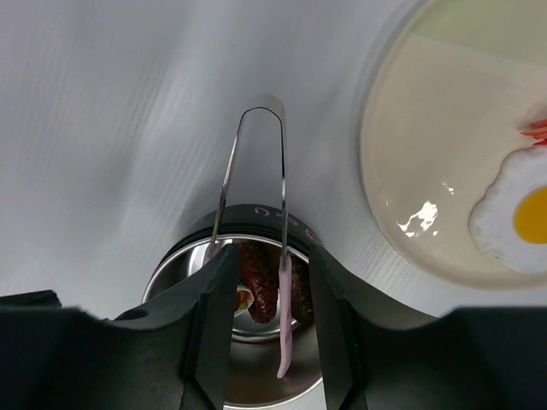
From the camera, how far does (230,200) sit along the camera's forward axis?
23.3 cm

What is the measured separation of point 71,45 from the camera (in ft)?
0.68

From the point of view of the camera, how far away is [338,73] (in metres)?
0.21

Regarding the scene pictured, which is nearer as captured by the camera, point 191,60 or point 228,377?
point 191,60

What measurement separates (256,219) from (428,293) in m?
0.15

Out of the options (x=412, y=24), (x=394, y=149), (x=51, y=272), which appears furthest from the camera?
(x=51, y=272)

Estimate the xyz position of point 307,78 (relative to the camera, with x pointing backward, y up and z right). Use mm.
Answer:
(-208, 81, 19)

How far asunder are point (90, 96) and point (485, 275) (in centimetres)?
29.5

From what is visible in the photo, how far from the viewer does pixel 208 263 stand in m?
0.12

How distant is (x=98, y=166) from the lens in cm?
22.9

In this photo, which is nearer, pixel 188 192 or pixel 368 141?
pixel 368 141

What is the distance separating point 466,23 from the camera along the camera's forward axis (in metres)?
0.19

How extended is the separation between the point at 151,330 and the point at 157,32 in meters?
0.21

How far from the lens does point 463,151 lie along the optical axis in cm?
21.1

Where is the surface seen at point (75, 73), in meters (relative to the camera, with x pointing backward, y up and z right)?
(-0.211, 0.086, -0.128)

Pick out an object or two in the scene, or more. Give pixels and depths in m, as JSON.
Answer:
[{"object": "smooth cream plate", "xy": [410, 154], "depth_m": 0.213}, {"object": "fried egg", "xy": [521, 213], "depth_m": 0.216}, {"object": "shiny round steel bowl", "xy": [256, 211], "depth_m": 0.209}, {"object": "dark red sausage", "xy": [261, 282], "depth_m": 0.220}]

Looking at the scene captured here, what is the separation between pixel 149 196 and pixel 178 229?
0.03 m

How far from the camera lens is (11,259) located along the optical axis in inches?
9.97
